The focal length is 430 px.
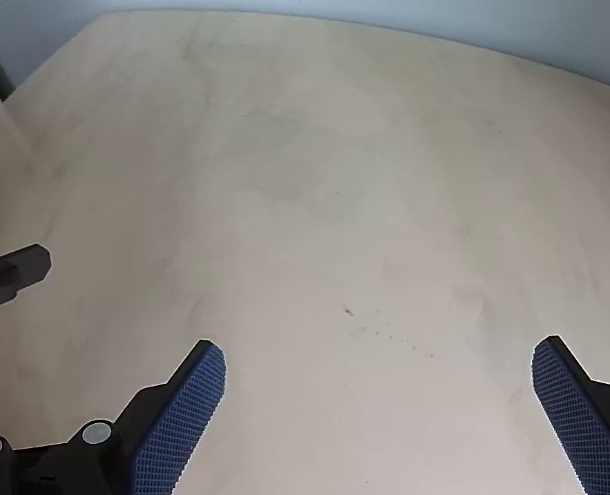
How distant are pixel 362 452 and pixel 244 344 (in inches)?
4.35

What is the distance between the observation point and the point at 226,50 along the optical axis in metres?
0.519

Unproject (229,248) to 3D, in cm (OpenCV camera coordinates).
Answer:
(-6.2, 0.1, 34.0)

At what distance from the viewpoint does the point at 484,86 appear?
39.1 centimetres

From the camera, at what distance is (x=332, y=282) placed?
0.305 m

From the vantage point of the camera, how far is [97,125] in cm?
48.7

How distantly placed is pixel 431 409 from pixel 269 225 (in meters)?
0.190

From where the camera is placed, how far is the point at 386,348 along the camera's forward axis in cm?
27.0

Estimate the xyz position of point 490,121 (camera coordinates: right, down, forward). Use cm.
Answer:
(17.5, -12.1, 36.3)

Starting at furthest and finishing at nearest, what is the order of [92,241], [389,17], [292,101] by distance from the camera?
[389,17] > [292,101] > [92,241]

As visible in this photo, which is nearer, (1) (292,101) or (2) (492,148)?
(2) (492,148)

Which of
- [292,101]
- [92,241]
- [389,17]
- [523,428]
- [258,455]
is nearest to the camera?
[523,428]

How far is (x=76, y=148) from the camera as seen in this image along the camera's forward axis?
47.2 cm

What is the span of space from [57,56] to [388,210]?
2.495 feet

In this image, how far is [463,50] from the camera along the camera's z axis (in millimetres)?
434

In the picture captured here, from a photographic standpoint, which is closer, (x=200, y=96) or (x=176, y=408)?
(x=176, y=408)

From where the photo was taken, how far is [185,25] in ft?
1.966

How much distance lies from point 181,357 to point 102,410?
82 mm

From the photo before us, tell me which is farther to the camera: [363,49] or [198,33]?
[198,33]

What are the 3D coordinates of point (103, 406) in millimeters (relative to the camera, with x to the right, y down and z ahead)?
(-161, 122, 285)

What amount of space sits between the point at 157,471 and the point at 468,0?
524mm

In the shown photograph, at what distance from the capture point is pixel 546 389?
92 mm

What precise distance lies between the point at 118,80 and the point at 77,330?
0.386m
